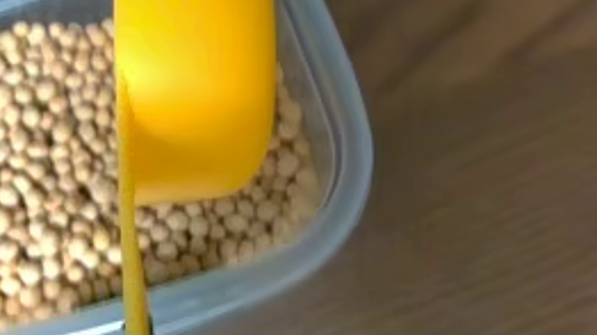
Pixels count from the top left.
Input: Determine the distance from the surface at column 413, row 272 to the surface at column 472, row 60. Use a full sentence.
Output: The straight-line distance between the surface at column 413, row 272 and the surface at column 472, row 60 is 8.4 centimetres.
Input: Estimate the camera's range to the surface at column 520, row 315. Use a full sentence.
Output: Along the camera's viewing axis, the surface at column 520, row 315 is 27.6 centimetres out.
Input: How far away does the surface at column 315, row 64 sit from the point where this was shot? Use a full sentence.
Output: Seen from the camera, the surface at column 315, row 64 lies at a depth of 22.0 centimetres.
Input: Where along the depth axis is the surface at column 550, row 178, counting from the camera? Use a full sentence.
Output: The camera's distance to the surface at column 550, row 178 comes out to 28.9 centimetres.
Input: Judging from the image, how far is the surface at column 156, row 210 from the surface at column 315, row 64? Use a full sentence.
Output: The actual distance between the surface at column 156, row 210 and the surface at column 315, row 64 is close to 6.5 centimetres.
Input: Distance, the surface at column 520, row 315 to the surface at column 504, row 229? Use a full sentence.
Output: The actual distance between the surface at column 520, row 315 and the surface at column 504, row 229 is close to 3.0 centimetres.
